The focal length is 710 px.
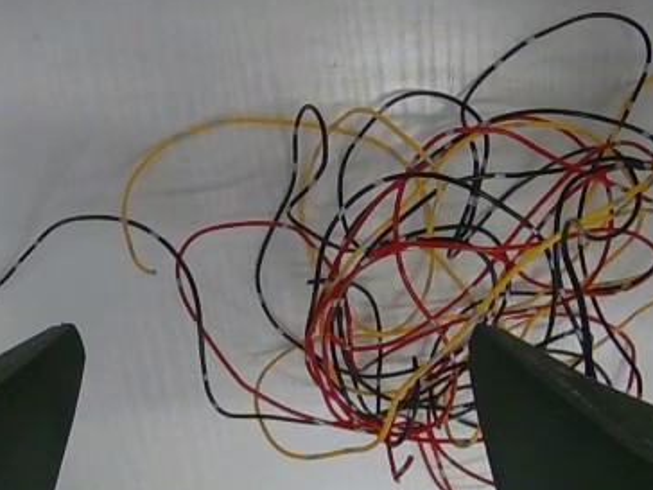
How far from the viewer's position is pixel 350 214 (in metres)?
0.240

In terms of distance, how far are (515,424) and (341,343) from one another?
12.6 cm

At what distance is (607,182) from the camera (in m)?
0.244

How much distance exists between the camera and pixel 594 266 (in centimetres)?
25.1

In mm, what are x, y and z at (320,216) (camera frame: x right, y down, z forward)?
(-4, -10, 240)

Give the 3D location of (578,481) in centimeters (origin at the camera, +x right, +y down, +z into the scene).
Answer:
(3.4, 3.2, 9.6)

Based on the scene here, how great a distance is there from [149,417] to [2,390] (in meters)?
0.157

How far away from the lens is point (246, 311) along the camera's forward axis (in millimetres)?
246

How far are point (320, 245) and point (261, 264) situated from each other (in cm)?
2.2

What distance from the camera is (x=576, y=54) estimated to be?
0.767 ft

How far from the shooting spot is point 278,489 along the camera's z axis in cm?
26.3

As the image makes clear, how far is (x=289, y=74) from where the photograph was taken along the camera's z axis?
22.8cm

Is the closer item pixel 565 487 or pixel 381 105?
pixel 565 487

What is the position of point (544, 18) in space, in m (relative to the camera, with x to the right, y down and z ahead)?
(0.069, -0.073, 0.231)

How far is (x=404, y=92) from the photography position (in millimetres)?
233

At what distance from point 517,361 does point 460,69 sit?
0.445 feet

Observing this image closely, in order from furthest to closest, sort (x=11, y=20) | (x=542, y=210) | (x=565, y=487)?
(x=542, y=210)
(x=11, y=20)
(x=565, y=487)

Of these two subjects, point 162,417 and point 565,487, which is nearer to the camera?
point 565,487

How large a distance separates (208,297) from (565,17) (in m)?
0.151

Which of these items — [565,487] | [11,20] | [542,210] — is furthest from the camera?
[542,210]

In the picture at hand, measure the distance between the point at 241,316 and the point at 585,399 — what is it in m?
0.162

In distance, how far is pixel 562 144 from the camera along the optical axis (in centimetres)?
24.0

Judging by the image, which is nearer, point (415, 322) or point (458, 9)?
point (458, 9)
